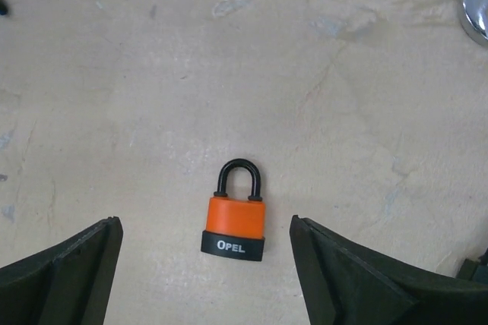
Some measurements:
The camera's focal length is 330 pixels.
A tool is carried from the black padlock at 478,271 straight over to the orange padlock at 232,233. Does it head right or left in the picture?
Left.
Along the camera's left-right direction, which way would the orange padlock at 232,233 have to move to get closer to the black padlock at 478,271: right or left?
Right.
